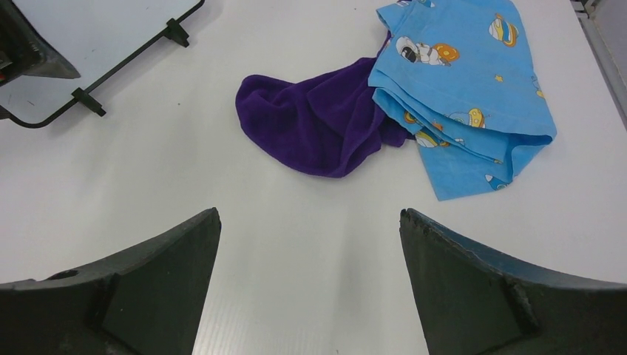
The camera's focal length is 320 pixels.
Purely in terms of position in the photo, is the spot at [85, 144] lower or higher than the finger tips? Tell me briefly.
The spot at [85, 144] is higher in the photo.
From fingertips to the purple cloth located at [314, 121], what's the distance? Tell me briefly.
Around 23.1 cm to the purple cloth.
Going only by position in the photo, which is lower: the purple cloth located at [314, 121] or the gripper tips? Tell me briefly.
The gripper tips are lower in the photo.
